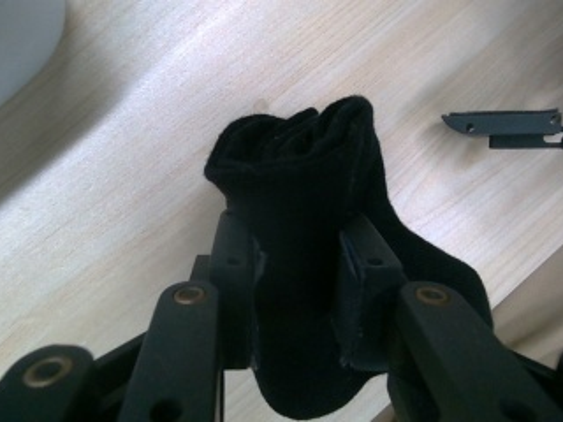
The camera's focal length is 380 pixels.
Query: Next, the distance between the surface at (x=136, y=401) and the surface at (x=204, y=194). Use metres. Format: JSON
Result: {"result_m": 0.114}
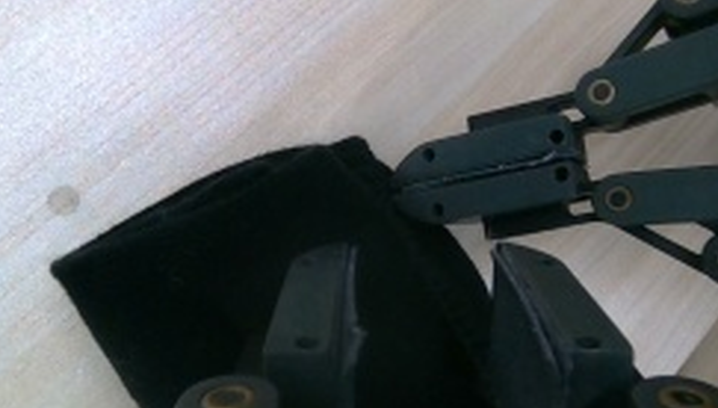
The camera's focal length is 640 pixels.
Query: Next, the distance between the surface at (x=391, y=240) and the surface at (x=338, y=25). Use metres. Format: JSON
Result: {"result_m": 0.060}
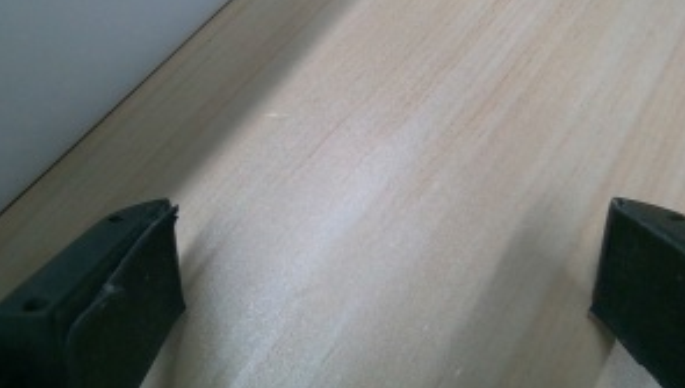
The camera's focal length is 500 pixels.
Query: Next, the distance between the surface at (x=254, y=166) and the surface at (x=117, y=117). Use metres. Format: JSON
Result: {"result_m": 0.036}
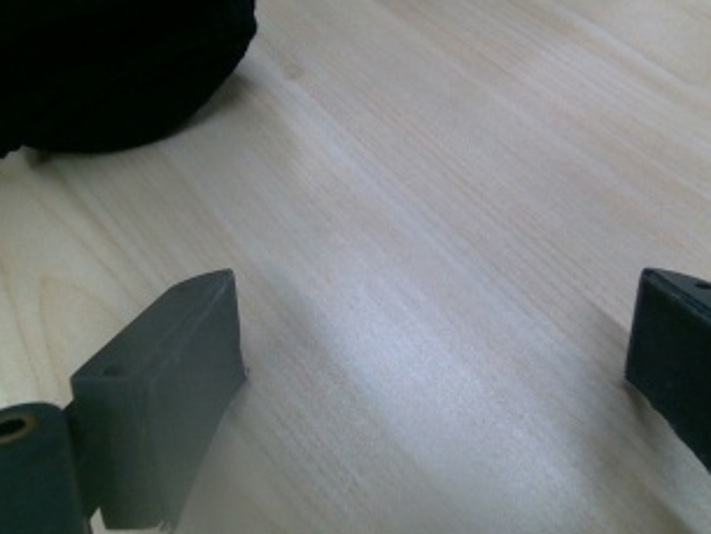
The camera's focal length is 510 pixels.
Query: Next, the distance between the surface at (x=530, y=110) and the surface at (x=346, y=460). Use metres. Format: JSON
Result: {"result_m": 0.101}
